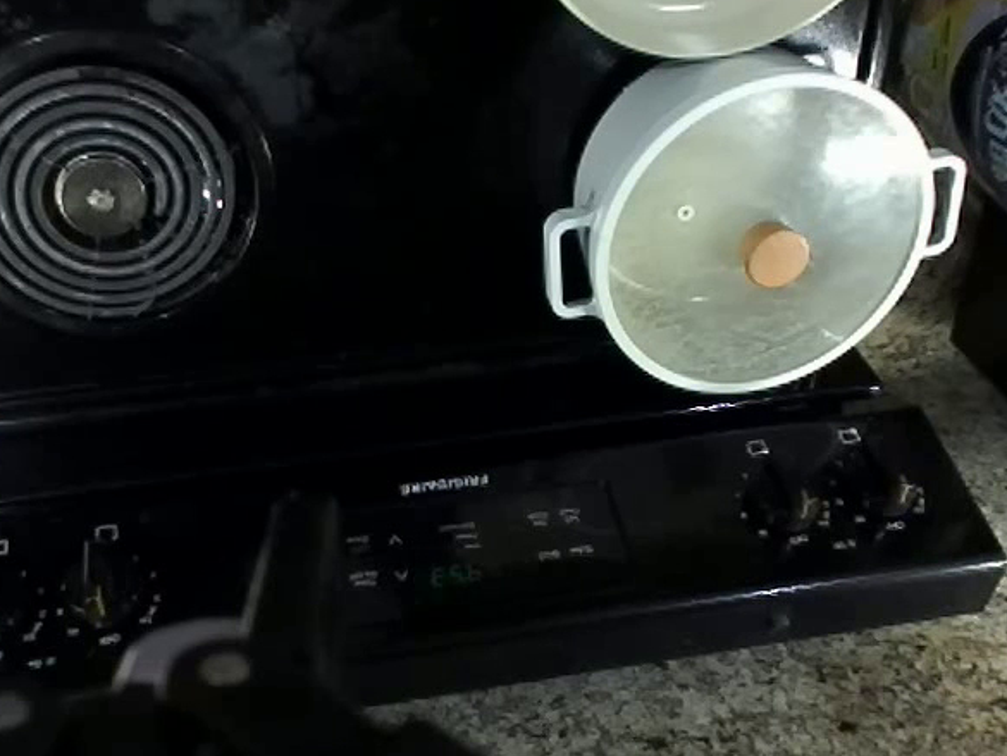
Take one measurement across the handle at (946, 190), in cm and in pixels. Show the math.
True size ≈ 7.0 cm
Edges: (940, 254), (951, 154)
Size in the image = √((951 − 940)² + (254 − 154)²) = 101 px
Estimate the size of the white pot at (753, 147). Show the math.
True size ≈ 22.7 cm
Edges: (652, 375), (841, 77)
Size in the image = √((841 − 652)² + (375 − 77)²) = 353 px
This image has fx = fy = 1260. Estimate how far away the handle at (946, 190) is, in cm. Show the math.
Depth = focal length × true size / size in the image = 1260 × 7.0 / 101 = 87.3 cm
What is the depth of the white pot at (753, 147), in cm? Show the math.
Depth = focal length × true size / size in the image = 1260 × 22.7 / 353 = 81.0 cm
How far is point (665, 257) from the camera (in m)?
0.868
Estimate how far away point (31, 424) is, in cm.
94.0
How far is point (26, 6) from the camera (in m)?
0.783
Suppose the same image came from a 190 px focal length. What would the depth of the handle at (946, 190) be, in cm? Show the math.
Depth = focal length × true size / size in the image = 190 × 7.0 / 101 = 13.2 cm
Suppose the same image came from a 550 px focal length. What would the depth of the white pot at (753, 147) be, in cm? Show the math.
Depth = focal length × true size / size in the image = 550 × 22.7 / 353 = 35.4 cm
